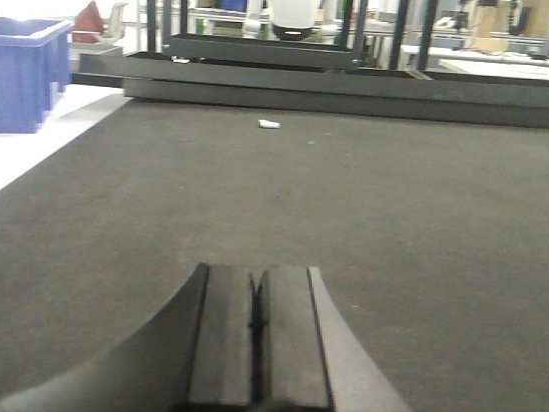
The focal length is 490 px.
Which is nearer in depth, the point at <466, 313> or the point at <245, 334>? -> the point at <245, 334>
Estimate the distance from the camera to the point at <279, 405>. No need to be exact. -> 3 inches
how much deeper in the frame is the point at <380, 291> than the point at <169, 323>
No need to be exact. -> 12 inches
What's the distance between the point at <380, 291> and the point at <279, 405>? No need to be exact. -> 13 inches
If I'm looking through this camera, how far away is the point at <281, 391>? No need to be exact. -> 3 inches
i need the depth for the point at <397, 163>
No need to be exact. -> 29 inches
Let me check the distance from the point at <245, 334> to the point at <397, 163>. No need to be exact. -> 27 inches
